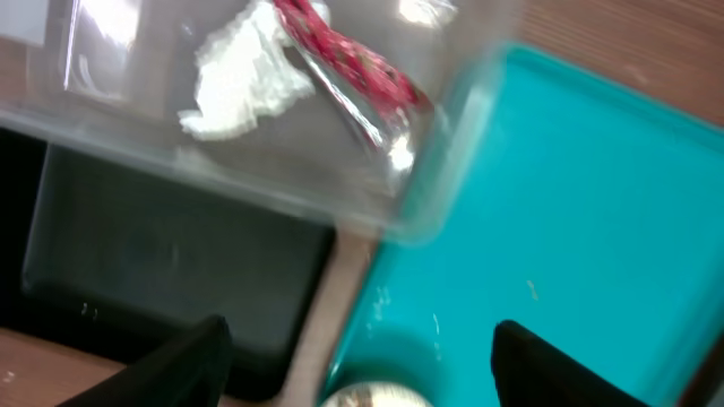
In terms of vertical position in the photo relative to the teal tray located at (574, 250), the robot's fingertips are further down.
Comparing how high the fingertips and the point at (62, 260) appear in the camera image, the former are lower.
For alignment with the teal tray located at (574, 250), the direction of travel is right.
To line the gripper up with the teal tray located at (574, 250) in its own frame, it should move 19.1 cm to the right and 11.0 cm down.
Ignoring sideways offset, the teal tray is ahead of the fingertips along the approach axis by 20.8 cm.
